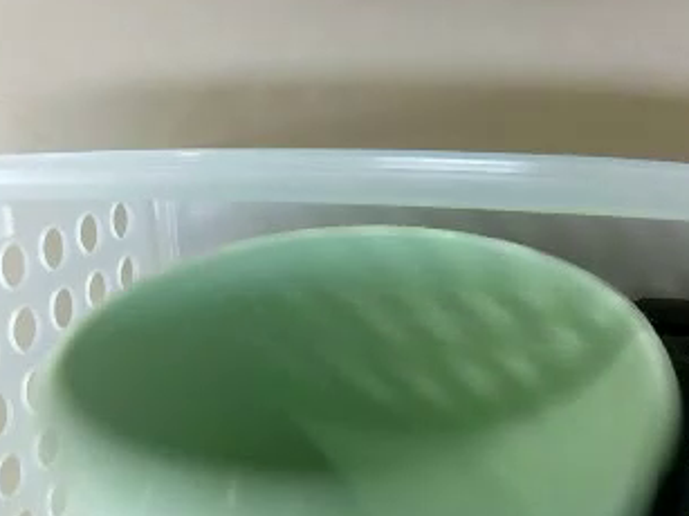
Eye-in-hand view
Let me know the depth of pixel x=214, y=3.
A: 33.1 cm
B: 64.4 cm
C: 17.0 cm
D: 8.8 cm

C

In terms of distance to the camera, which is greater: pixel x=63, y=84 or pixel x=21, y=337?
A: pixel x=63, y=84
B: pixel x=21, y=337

A

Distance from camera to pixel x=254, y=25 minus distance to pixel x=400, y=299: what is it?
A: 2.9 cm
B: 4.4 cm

B

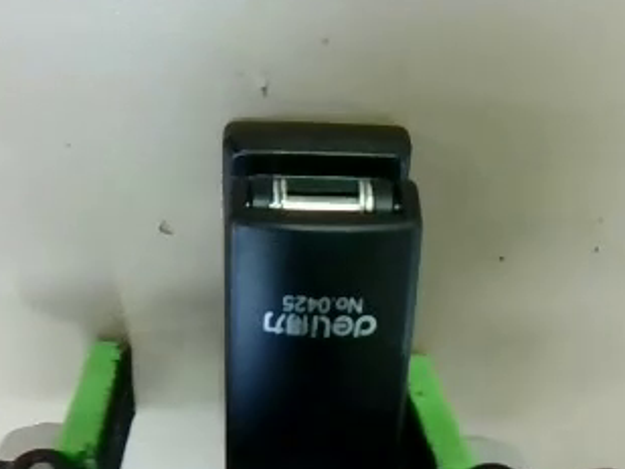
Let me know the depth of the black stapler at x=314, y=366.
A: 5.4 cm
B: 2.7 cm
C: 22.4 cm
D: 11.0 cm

D

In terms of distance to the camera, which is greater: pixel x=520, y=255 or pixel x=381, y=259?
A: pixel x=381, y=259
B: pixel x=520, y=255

B

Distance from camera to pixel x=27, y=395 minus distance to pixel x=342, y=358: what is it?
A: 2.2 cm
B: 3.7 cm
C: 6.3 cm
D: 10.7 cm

B

